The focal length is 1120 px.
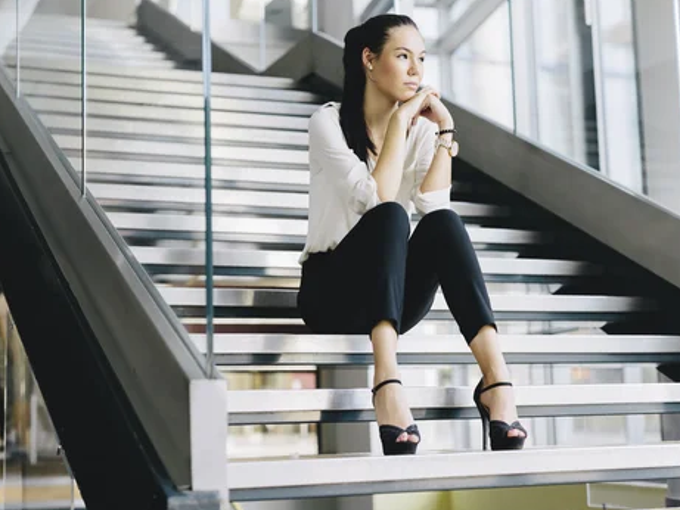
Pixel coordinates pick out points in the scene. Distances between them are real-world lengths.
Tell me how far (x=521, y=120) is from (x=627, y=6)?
2.36 ft

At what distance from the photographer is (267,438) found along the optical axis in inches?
383

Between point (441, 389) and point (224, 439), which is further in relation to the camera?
point (441, 389)

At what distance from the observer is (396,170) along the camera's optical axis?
229cm

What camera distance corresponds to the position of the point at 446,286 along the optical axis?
212 centimetres

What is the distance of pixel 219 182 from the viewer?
2012 millimetres

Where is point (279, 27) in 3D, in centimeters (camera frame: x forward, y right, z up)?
(540, -29, 110)

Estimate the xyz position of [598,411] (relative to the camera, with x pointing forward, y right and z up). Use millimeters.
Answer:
(2249, 521, -317)

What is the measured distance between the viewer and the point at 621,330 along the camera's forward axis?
2.91m

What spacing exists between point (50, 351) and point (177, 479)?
760mm

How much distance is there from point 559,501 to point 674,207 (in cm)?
434

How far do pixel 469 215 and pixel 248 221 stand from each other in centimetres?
75

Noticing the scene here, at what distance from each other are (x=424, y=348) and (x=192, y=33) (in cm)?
99

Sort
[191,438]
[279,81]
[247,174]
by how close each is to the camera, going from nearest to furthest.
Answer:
[191,438] < [247,174] < [279,81]

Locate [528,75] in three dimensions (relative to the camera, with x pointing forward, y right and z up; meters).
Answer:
(4.12, 0.70, 0.66)

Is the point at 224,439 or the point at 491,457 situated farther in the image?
the point at 491,457

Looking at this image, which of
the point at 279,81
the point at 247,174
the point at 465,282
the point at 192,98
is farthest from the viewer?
the point at 279,81

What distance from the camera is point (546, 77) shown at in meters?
4.19

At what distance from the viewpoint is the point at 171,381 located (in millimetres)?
1545

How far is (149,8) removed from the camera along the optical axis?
99.1 inches

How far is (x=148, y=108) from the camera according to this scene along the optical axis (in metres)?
2.07

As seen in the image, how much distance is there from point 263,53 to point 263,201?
2.24 meters

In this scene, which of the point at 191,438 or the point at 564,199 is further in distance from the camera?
the point at 564,199
